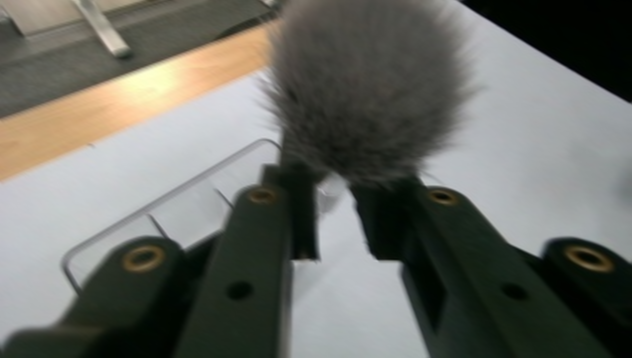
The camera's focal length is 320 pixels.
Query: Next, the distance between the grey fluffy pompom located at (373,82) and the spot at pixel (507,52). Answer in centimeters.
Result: As the crow flies, the grey fluffy pompom located at (373,82) to the spot at pixel (507,52) is 53 cm.
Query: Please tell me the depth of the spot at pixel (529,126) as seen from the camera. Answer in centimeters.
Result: Seen from the camera, the spot at pixel (529,126) lies at a depth of 40 cm.
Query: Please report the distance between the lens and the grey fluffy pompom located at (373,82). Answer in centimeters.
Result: Along the camera's viewing axis, the grey fluffy pompom located at (373,82) is 8 cm out.
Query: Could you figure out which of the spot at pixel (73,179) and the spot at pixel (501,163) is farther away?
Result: Of the two, the spot at pixel (73,179) and the spot at pixel (501,163), the farther is the spot at pixel (501,163).
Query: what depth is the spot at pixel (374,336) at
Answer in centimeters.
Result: From where the picture was taken, the spot at pixel (374,336) is about 25 cm away.
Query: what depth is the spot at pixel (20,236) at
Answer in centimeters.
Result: The scene depth at the spot at pixel (20,236) is 25 cm.
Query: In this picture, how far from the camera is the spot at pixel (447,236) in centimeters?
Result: The distance between the lens and the spot at pixel (447,236) is 7 cm.
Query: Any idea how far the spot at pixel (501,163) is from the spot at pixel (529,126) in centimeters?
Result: The Euclidean distance from the spot at pixel (501,163) to the spot at pixel (529,126) measures 9 cm.
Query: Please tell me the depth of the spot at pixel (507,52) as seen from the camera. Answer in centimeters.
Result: The spot at pixel (507,52) appears at a camera distance of 49 cm.
